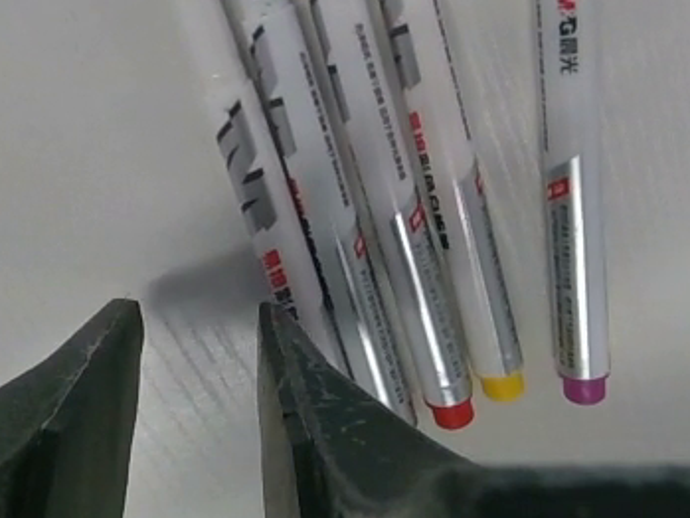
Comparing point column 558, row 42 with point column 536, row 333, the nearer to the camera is point column 558, row 42.
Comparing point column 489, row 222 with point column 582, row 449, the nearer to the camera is point column 489, row 222.
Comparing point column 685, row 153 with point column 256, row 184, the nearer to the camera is point column 256, row 184.
